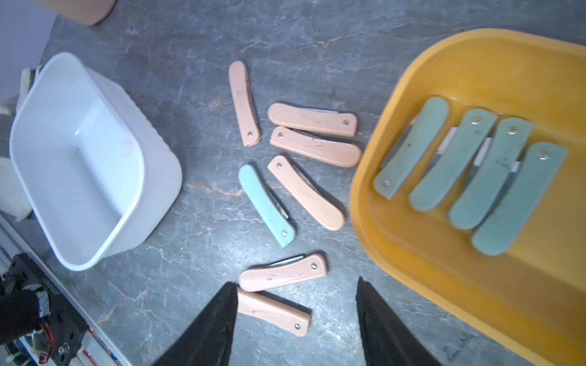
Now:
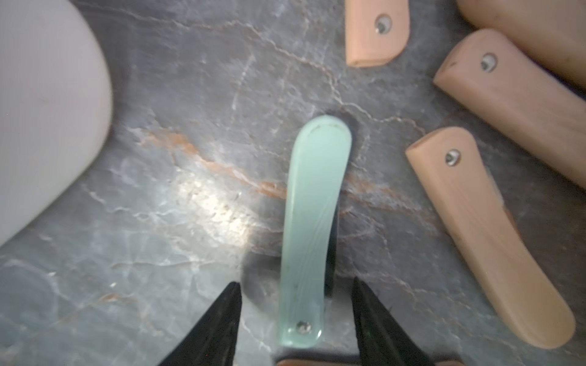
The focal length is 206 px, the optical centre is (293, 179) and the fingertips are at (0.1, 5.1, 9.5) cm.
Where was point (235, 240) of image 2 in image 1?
[222, 217]
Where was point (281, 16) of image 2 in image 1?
[227, 138]
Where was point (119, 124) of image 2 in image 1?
[184, 184]
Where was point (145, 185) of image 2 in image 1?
[192, 203]
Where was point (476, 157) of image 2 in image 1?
[286, 163]
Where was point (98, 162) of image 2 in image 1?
[177, 199]
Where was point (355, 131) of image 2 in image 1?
[255, 166]
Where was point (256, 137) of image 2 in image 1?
[224, 176]
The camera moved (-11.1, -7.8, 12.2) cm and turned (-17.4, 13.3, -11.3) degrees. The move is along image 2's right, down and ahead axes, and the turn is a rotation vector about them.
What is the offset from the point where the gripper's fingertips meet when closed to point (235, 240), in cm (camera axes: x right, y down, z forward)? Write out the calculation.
In image 1: (222, 217)
Lens distortion: small
Corrected for the turn = (222, 217) rotated by (17.4, -13.3, 11.3) degrees = (162, 133)
Disparity in y = 133 − 240 = -107 px
Pixels from centre = 133 − 179 = -46 px
Depth = (focal length × move down − pixels from centre × move ahead) ÷ disparity = (206 × (-7.8) − (-46) × 12.2) ÷ (-107) = (-1606.8 − (-561.2)) ÷ (-107) = -1045.6 ÷ (-107) = 9.8 cm
Right of the camera ≈ -2.7 cm
Down from the camera ≈ 2.7 cm
From the fingertips = (right, down, depth) − fingertips = (-2.7, 2.7, 9.8) − (0.1, 5.1, 9.5) = (-2.8, -2.4, 0.3) cm
Is that point where the fingertips would close? no
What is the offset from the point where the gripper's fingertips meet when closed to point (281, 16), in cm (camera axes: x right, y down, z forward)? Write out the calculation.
In image 1: (227, 138)
Lens distortion: small
Corrected for the turn = (227, 138) rotated by (17.4, -13.3, 11.3) degrees = (174, 35)
Disparity in x = 174 − 281 = -107 px
Pixels from centre = 174 − 293 = -119 px
Depth = (focal length × move right − pixels from centre × move ahead) ÷ disparity = (206 × (-11.1) − (-119) × 12.2) ÷ (-107) = (-2286.6 − (-1451.8)) ÷ (-107) = -834.8 ÷ (-107) = 7.8 cm
Right of the camera ≈ -0.4 cm
Down from the camera ≈ -5.8 cm
From the fingertips = (right, down, depth) − fingertips = (-0.4, -5.8, 7.8) − (0.1, 5.1, 9.5) = (-0.5, -10.9, -1.7) cm
Is that point where the fingertips would close? no
